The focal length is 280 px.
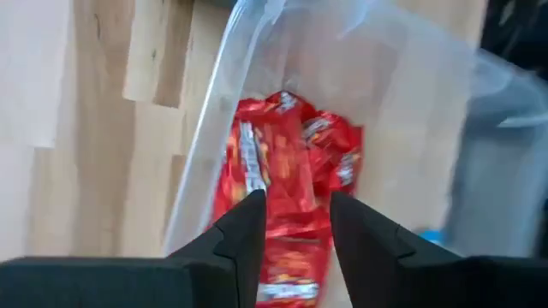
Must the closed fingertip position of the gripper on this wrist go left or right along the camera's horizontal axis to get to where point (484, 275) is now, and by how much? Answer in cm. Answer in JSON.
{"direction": "right", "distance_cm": 1.9}

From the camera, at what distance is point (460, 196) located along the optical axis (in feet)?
1.120

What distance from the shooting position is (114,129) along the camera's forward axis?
0.743ft

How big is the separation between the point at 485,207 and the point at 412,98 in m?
0.184

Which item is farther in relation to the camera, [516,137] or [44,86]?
[516,137]

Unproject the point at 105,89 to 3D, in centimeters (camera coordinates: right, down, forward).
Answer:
(-13.7, -5.4, 22.1)

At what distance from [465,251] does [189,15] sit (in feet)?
1.360

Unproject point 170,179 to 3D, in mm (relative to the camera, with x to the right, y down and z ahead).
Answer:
(-92, 20, 243)

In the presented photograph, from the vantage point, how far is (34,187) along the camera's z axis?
0.704ft

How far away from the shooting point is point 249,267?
71mm

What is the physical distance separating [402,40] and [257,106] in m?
0.179

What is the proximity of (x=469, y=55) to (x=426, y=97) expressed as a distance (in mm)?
79

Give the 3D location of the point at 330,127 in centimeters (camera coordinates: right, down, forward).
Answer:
(5.3, -2.8, 27.1)

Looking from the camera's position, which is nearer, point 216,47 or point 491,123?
point 216,47

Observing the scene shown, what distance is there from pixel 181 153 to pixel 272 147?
0.081 meters

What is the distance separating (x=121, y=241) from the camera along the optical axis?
237 mm

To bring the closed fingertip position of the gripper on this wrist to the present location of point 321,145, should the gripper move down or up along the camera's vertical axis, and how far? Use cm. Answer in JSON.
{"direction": "up", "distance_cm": 3.0}

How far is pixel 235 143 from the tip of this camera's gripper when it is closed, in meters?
0.132

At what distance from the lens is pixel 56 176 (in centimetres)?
21.8

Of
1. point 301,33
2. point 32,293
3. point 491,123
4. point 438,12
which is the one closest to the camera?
point 32,293

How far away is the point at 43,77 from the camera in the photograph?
209 mm

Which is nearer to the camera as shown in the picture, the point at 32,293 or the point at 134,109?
the point at 32,293

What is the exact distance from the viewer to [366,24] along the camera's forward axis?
0.919 ft

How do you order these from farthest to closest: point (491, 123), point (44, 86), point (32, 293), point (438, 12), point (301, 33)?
point (491, 123) > point (438, 12) > point (301, 33) > point (44, 86) > point (32, 293)

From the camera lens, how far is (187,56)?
23.6 centimetres

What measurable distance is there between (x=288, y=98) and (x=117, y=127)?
0.146m

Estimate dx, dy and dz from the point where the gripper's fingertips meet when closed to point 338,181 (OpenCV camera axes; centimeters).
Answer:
(5.3, 0.6, 16.8)
